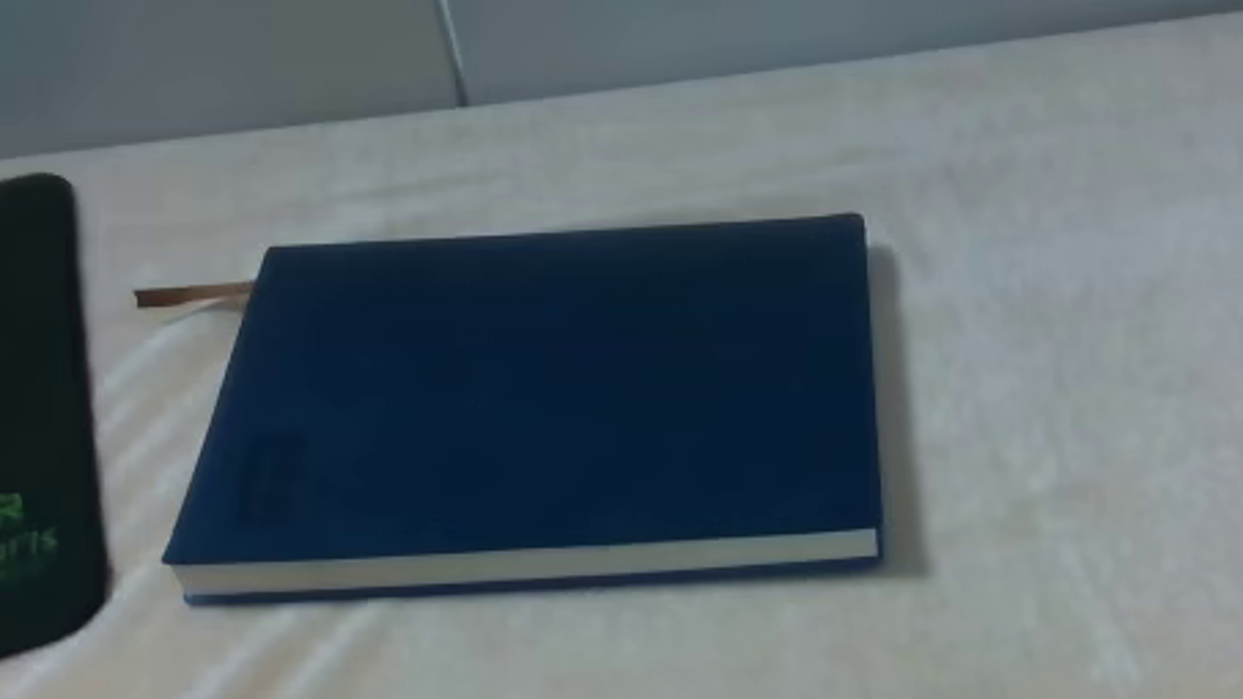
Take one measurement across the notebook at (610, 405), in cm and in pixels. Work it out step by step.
Physical size: about 20.9 cm
Edge pixels: (210, 427), (873, 391)
Size in the image = sqrt((873 - 210)^2 + (427 - 391)^2) = 664 px
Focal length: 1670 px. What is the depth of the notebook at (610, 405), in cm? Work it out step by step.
Depth = focal length * physical size / size in the image = 1670 * 20.9 / 664 = 52.6 cm
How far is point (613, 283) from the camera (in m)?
0.564
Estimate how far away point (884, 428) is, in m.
0.528
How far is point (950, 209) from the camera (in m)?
0.605
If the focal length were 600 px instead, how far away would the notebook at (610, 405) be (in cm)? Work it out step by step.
Depth = focal length * physical size / size in the image = 600 * 20.9 / 664 = 18.9 cm
